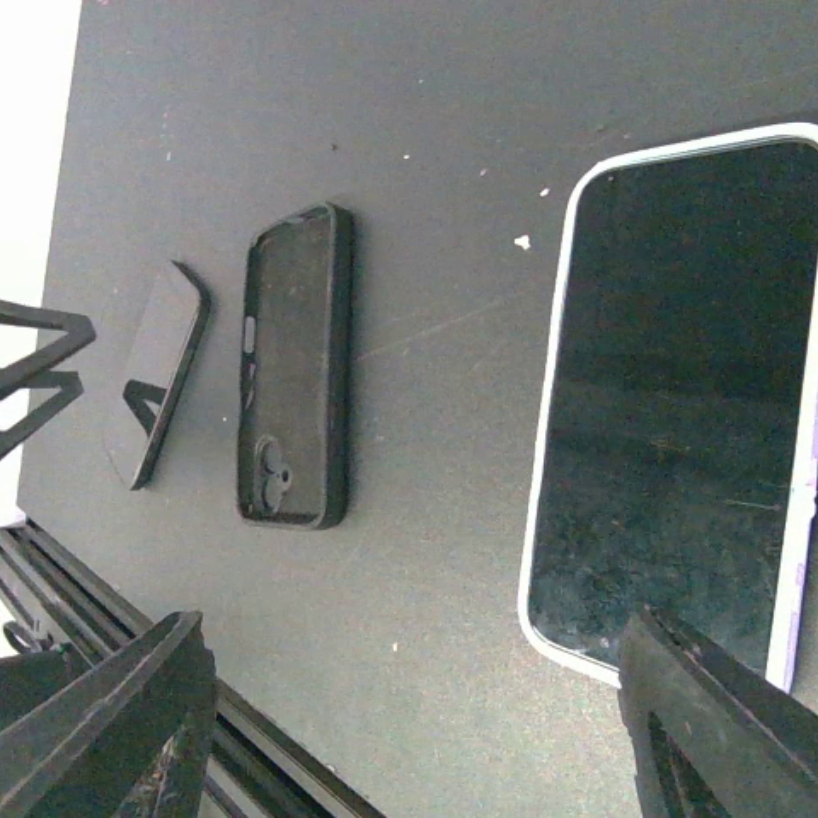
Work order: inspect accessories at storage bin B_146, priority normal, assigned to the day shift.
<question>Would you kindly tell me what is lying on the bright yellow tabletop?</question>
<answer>The tabletop is actually dark grey rather than bright yellow, and a phone-like device and a black phone case are among the things lying on it.</answer>
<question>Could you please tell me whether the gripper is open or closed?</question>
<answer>The gripper is open, with its two fingers spread well apart.</answer>
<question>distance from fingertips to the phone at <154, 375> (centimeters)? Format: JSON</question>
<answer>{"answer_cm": 38.5}</answer>
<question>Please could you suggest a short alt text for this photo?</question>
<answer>Gripper above items on a dark tabletop</answer>
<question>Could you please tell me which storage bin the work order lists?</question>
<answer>Storage bin B_146</answer>
